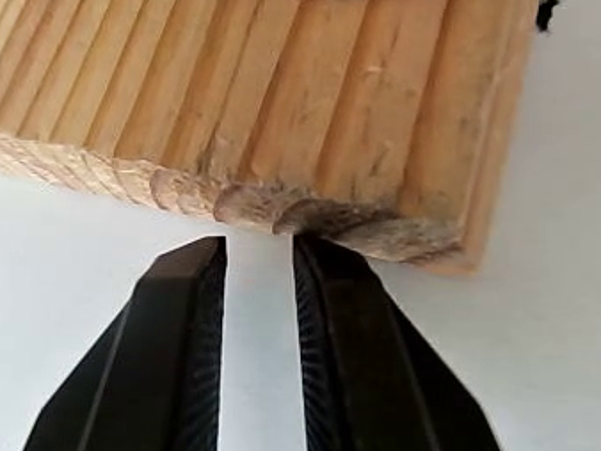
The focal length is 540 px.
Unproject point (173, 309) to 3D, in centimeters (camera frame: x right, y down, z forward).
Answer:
(-1.6, 1.1, 6.8)

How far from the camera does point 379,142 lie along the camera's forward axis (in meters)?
0.081

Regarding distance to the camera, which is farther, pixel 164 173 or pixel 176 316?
pixel 164 173

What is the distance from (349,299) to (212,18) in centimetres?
5.8

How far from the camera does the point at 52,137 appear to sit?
97 mm

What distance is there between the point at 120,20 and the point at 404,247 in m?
0.069

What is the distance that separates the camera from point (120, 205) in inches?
4.77

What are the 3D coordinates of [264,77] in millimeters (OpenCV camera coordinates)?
(-6, -25, 89)

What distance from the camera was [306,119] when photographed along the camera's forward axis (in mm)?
85

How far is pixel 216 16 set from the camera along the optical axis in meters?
0.096

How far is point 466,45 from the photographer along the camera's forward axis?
0.084 metres

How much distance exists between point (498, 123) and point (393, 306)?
0.036 m

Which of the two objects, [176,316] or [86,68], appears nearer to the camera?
[176,316]

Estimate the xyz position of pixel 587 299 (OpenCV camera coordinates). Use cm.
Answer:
(4.8, 1.2, 9.8)

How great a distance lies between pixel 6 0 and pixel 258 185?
79mm

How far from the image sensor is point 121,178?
103mm

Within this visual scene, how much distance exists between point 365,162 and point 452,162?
12 millimetres

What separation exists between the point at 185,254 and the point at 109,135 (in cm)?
3.3

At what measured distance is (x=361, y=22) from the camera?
0.288 ft

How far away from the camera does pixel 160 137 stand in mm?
90
